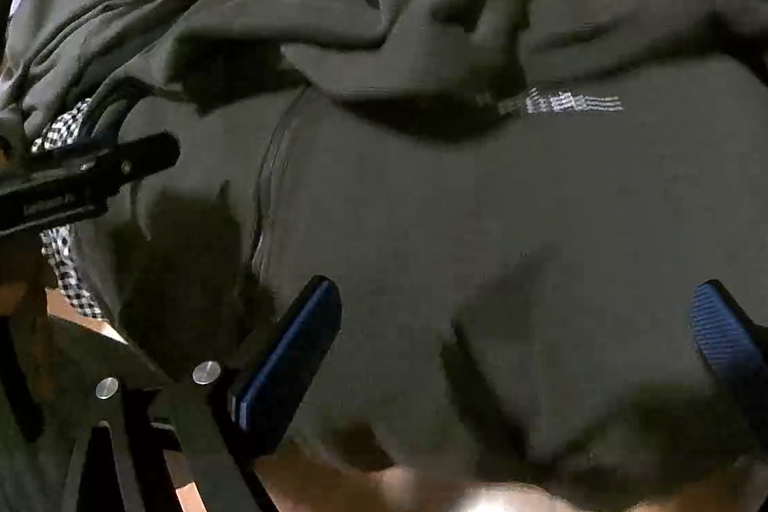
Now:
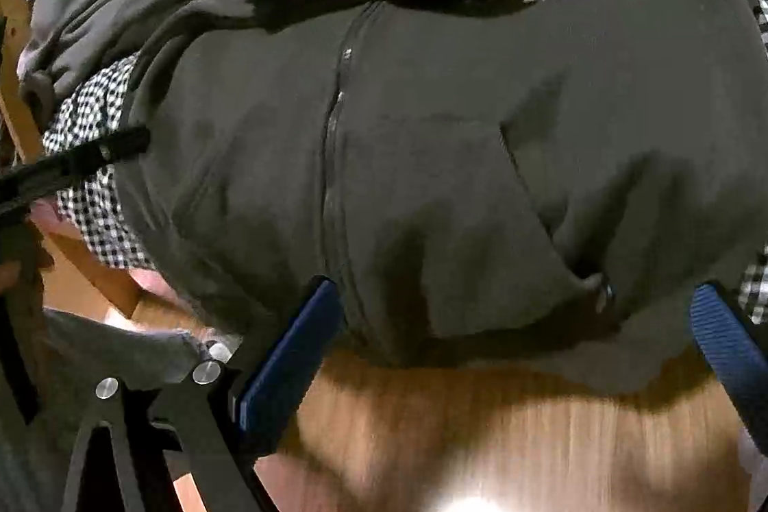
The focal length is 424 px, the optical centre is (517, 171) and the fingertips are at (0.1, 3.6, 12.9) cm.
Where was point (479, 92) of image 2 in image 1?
[429, 265]
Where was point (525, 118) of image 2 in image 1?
[492, 309]
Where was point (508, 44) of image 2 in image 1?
[471, 190]
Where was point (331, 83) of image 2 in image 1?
[251, 218]
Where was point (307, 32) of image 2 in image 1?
[234, 127]
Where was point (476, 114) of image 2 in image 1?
[424, 298]
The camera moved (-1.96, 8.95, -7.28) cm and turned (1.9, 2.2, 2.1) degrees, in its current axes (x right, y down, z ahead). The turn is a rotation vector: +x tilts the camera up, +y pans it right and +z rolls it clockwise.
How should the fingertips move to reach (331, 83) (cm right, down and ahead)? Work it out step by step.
Same point in image 1: (251, 218)
Lens distortion: too large to triangulate
Depth ≈ 24.3 cm
Right of the camera ≈ -11.7 cm
Down from the camera ≈ -5.5 cm
Offset = (right, down, depth) − fingertips = (-11.7, -5.5, 24.3) − (0.1, 3.6, 12.9) = (-11.8, -9.1, 11.4) cm
Would closing now pinch that exact spot? no
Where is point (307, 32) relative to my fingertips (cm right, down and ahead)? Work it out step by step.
Same point in image 1: (234, 127)
Lens distortion: too large to triangulate
Depth ≈ 26.9 cm
Right of the camera ≈ -15.3 cm
Down from the camera ≈ -10.1 cm
Offset = (right, down, depth) − fingertips = (-15.3, -10.1, 26.9) − (0.1, 3.6, 12.9) = (-15.4, -13.7, 14.0) cm
Would closing now pinch that exact spot? no
